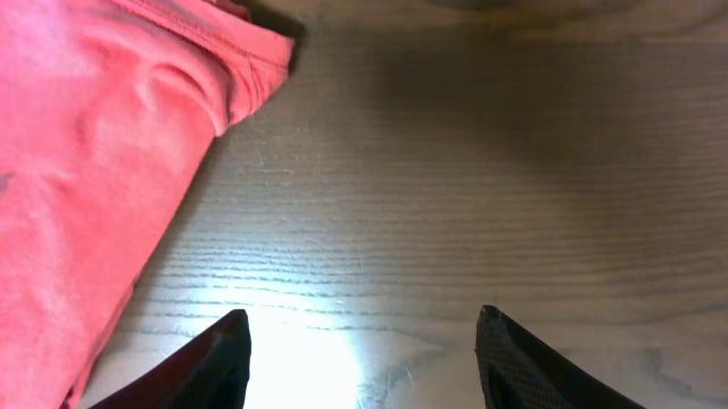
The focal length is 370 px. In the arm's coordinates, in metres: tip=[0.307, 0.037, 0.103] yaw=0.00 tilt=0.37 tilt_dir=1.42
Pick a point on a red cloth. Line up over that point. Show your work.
Red cloth: pixel (134, 74)
Going straight down, the gripper lands at: (349, 251)
Gap right in the picture ~ -0.104 m
Gap up in the picture ~ 0.090 m
Picture right, in the arm's axes = (cos(yaw), sin(yaw)) = (cos(0.00), sin(0.00)) = (1.000, 0.000)
Picture up, in the arm's axes = (-sin(yaw), cos(yaw)) = (0.000, 1.000)
Move = gap right * picture right + gap up * picture up = -0.104 * (1.000, 0.000) + 0.090 * (0.000, 1.000) = (-0.104, 0.090) m
Goal = tip + move = (0.307, 0.037) + (-0.104, 0.090) = (0.203, 0.127) m
Distance to move = sqrt((-0.104)**2 + 0.090**2) = 0.138 m
Lined up before the move (within 0.02 m)? 0.138 >= 0.02, so no
